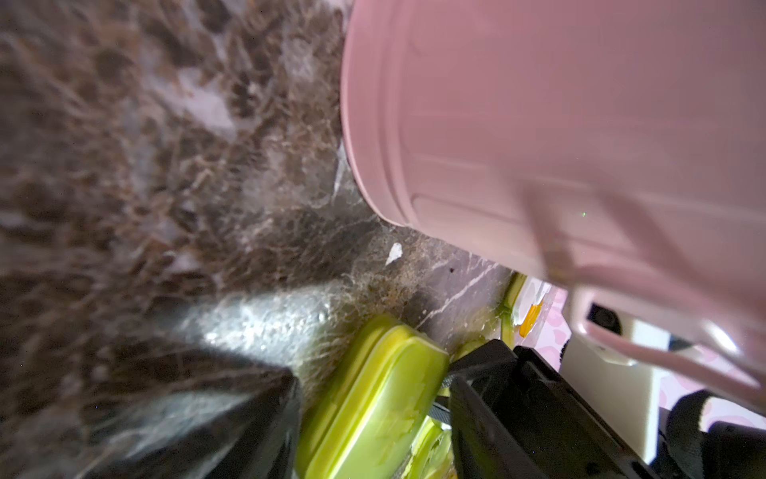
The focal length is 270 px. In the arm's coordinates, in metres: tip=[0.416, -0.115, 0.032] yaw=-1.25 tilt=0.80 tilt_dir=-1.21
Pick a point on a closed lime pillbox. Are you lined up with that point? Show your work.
Closed lime pillbox: pixel (374, 410)
Going straight down, the gripper lands at: (357, 374)
Error right in the picture: about 0.002 m
Error up in the picture: about -0.013 m
Picture right, in the arm's axes = (cos(yaw), sin(yaw)) = (cos(-1.25), sin(-1.25)) = (0.315, -0.949)
Picture up, in the arm's axes = (-sin(yaw), cos(yaw)) = (0.949, 0.315)
Move = error right * picture right + error up * picture up = 0.002 * (0.315, -0.949) + (-0.013) * (0.949, 0.315) = (-0.012, -0.006) m
New position = tip + move = (0.416, -0.115) + (-0.012, -0.006) = (0.404, -0.121) m
Distance to move = sqrt((-0.012)^2 + (-0.006)^2) = 0.013 m
Lined up (within 0.02 m)? 0.013 < 0.02, so yes
